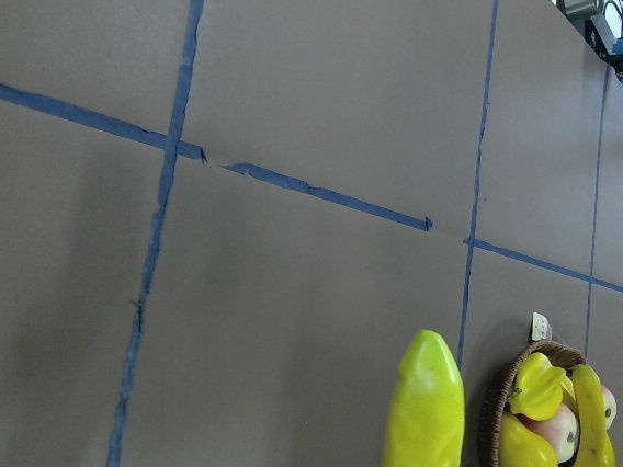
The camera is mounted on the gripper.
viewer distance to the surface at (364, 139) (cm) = 48
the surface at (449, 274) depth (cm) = 58
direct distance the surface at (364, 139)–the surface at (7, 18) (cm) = 29
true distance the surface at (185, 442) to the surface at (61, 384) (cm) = 10
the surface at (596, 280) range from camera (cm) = 89
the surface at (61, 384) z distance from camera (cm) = 30
